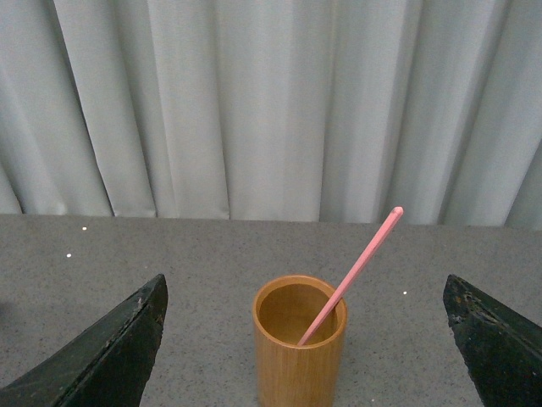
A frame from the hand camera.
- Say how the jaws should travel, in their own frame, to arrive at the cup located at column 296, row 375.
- Right: 1.2 centimetres, down: 18.6 centimetres, forward: 9.3 centimetres.
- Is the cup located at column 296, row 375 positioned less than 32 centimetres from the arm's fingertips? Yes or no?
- Yes.
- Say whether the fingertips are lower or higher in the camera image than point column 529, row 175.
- Lower.
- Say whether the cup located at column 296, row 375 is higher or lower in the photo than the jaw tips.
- Lower.
